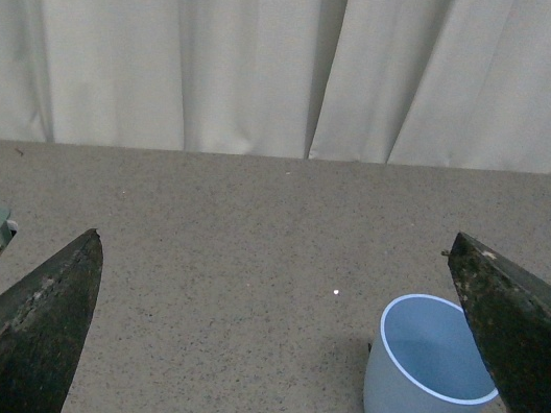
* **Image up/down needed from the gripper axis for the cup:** down
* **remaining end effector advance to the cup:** 0.09 meters
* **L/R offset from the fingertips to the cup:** right: 0.10 meters
